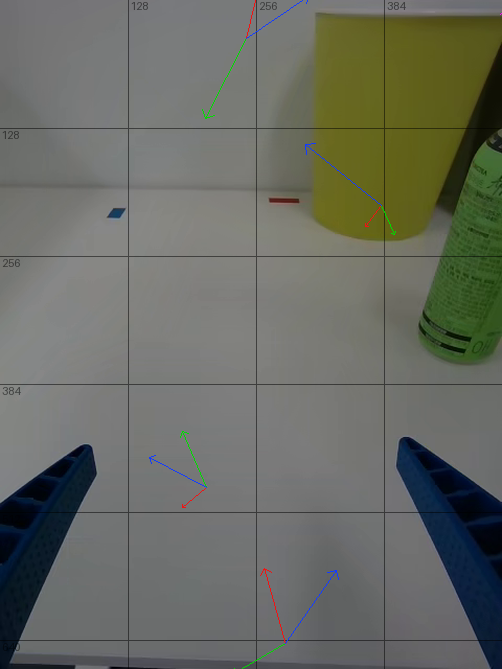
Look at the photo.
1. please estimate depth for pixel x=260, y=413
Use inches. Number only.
11.8
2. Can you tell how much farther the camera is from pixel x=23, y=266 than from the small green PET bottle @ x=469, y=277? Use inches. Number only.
6.9
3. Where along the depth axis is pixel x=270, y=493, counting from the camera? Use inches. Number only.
9.8
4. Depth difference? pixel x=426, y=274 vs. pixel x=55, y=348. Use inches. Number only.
3.8
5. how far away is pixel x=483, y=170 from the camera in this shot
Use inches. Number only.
10.3
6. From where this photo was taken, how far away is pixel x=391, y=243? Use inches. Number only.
20.2
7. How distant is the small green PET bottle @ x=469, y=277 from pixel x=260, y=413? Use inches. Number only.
7.1
